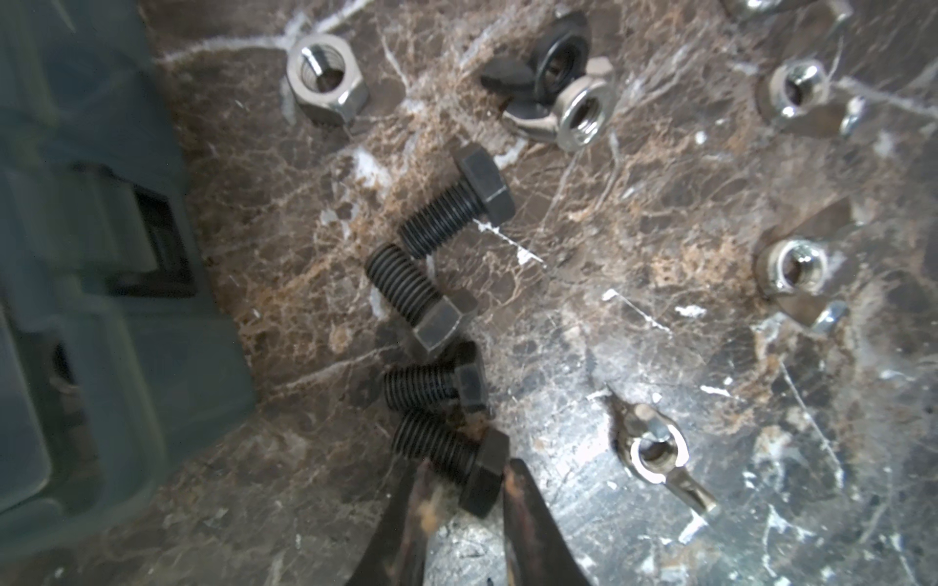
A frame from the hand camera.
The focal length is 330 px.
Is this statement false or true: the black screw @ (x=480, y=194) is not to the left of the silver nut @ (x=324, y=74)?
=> true
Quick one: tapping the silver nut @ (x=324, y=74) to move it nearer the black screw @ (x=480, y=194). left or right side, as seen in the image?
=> left
